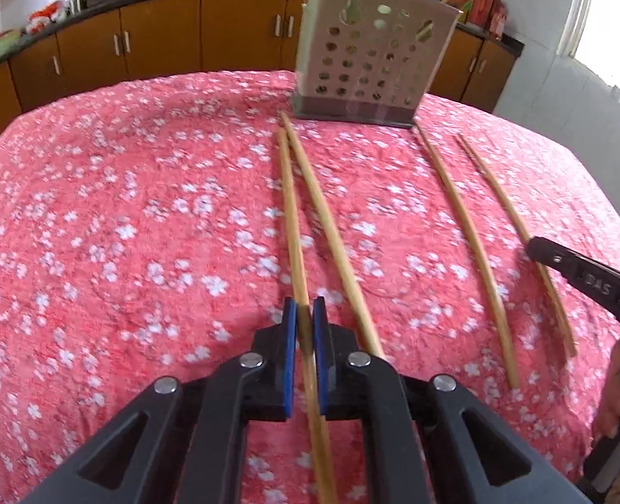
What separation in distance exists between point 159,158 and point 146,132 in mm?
50

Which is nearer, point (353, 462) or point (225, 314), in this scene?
point (353, 462)

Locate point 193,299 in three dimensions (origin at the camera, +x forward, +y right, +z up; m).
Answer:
(0.127, -0.057, -0.024)

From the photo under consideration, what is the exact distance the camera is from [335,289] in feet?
0.47

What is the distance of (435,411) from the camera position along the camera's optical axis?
0.06 meters

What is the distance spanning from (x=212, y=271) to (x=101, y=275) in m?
0.07

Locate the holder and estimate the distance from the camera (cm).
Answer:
[373,66], 19.9 cm

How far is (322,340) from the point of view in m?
0.09

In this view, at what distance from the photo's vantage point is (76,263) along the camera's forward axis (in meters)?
0.12

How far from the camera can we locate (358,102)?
0.757 ft

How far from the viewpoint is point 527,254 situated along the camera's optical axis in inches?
7.07

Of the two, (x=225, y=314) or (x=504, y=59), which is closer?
(x=225, y=314)

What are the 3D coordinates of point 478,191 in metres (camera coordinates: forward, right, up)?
(0.218, 0.157, 0.054)

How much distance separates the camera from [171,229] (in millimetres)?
148

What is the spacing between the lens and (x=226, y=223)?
15.6 cm

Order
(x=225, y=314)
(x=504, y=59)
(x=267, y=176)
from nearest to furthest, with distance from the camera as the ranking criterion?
(x=225, y=314)
(x=267, y=176)
(x=504, y=59)

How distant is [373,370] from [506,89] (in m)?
2.18

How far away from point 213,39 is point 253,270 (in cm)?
129.0
